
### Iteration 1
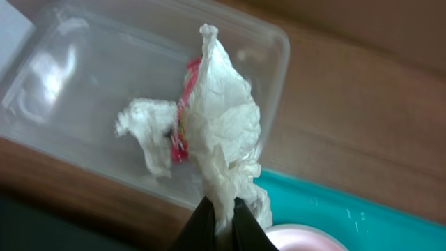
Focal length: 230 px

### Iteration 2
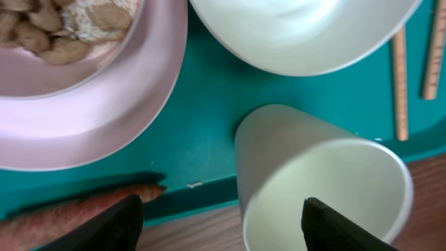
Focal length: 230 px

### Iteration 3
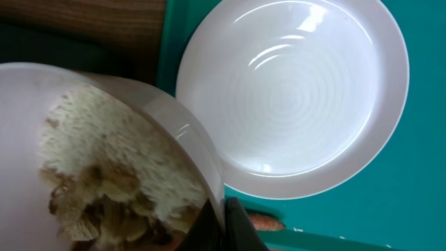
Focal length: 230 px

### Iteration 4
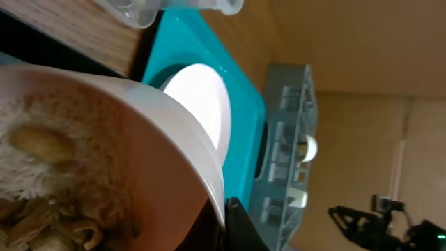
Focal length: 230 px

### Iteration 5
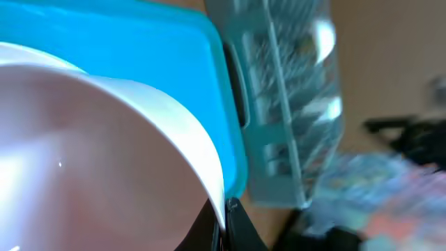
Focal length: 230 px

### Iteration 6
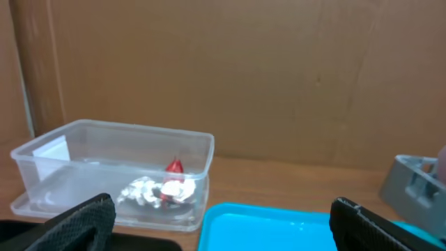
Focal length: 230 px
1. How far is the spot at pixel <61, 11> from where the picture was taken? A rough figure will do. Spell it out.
Five hundred forty-seven millimetres
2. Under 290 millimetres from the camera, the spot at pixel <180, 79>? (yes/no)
No
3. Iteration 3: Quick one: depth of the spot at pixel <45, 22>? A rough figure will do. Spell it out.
One hundred eighty-eight millimetres
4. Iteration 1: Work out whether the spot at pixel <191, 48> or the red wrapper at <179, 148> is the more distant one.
The spot at pixel <191, 48>
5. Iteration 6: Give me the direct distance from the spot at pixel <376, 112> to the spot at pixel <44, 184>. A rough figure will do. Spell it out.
Seven hundred sixty-eight millimetres
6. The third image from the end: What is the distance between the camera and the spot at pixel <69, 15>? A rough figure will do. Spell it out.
One hundred sixty-six millimetres
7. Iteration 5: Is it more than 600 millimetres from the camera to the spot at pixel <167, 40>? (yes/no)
No
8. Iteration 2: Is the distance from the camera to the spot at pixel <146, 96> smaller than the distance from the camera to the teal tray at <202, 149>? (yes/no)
Yes
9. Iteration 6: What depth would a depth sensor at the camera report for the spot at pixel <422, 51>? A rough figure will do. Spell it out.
Five hundred sixty-five millimetres
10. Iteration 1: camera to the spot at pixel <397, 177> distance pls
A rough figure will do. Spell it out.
Three hundred twelve millimetres
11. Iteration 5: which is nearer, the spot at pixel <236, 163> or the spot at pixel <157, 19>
The spot at pixel <157, 19>
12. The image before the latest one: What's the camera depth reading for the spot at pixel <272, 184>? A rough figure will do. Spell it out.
Four hundred fifteen millimetres
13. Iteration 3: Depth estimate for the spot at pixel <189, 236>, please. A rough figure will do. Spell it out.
Sixty-one millimetres
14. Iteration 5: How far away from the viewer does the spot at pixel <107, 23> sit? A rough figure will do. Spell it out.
Two hundred thirty-nine millimetres
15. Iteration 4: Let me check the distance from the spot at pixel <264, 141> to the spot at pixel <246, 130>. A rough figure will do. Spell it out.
Eighty-seven millimetres
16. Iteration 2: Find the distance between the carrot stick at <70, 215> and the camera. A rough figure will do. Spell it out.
One hundred fifty-seven millimetres
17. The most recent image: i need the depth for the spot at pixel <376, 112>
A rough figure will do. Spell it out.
Six hundred fourteen millimetres
